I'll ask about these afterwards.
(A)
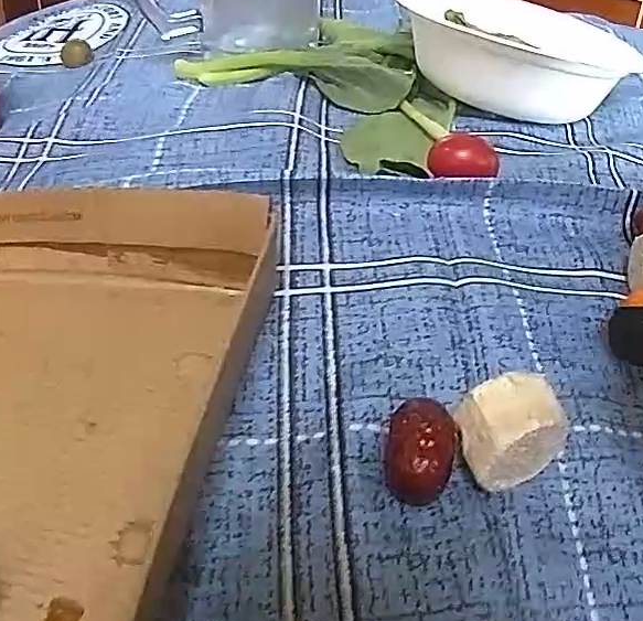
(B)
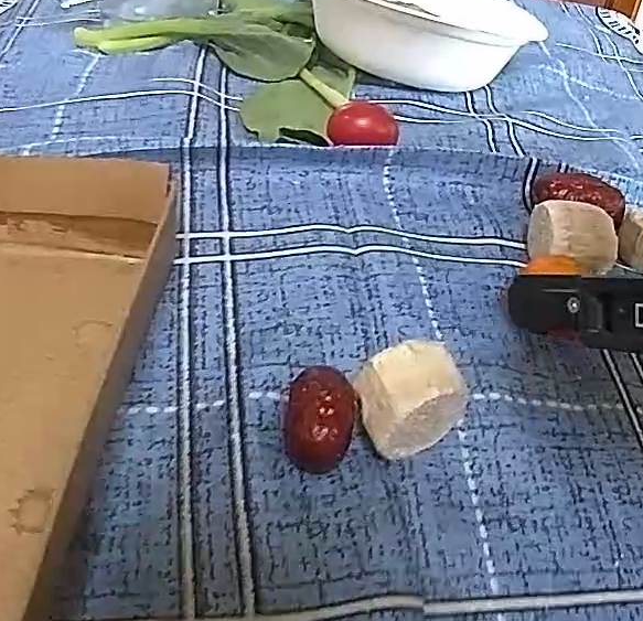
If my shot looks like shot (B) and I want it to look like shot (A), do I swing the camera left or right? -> left
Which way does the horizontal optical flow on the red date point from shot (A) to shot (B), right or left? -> left
